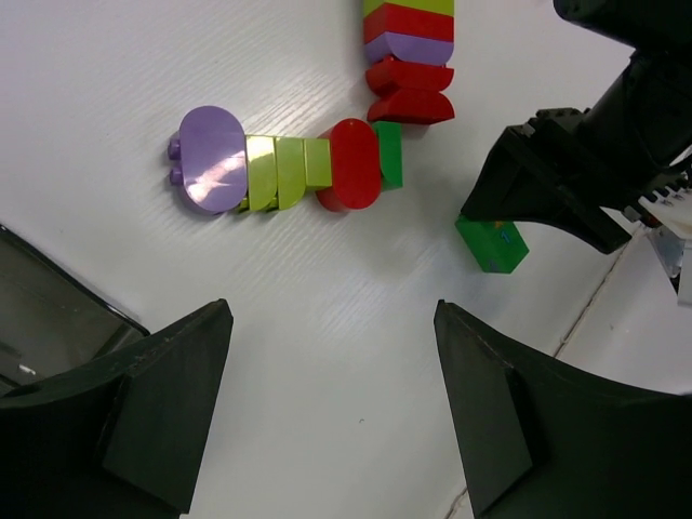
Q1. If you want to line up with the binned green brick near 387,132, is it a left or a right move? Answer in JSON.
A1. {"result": "right"}

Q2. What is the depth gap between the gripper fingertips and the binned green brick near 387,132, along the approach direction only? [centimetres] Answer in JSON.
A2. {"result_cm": 18.7}

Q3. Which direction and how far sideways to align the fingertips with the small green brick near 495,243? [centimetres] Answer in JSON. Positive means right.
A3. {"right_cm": 13.2}

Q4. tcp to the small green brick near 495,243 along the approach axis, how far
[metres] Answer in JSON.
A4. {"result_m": 0.159}

